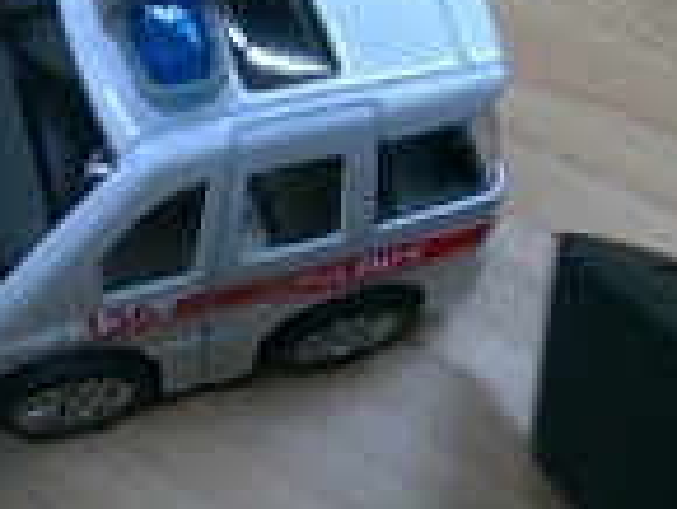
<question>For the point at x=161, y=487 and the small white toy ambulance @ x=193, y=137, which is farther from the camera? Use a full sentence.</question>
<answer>As for the point at x=161, y=487 and the small white toy ambulance @ x=193, y=137, the farther away is the point at x=161, y=487.</answer>
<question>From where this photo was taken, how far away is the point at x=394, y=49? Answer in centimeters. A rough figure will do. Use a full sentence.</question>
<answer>In this image, the depth of the point at x=394, y=49 is roughly 8 cm.</answer>
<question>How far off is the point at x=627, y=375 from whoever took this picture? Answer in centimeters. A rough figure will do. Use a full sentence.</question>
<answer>The point at x=627, y=375 lies at roughly 8 cm from the camera.</answer>
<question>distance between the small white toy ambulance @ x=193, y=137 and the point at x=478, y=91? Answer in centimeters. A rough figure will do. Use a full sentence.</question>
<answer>The 3D distance between the small white toy ambulance @ x=193, y=137 and the point at x=478, y=91 comes to 2 cm.</answer>
